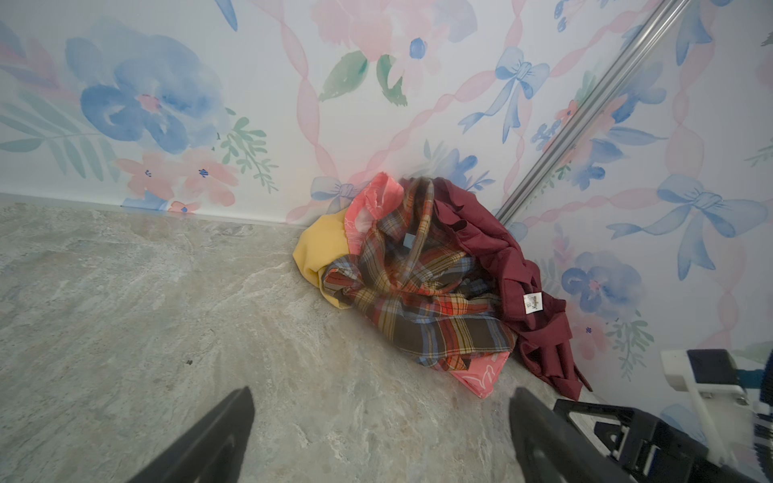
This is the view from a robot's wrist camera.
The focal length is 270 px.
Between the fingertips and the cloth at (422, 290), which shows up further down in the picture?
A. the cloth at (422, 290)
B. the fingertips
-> B
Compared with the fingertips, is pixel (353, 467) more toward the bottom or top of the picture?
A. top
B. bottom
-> B
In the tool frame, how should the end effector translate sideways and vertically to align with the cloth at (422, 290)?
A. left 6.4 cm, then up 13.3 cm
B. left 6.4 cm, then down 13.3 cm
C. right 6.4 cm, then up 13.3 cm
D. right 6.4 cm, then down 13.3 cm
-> D
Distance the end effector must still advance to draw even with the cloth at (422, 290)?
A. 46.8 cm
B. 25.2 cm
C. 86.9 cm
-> B
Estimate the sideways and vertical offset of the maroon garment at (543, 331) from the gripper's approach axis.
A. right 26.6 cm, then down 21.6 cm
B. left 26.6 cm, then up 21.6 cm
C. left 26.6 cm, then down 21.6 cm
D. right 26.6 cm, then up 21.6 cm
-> A
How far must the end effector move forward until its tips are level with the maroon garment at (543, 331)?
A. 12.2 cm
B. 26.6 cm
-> B
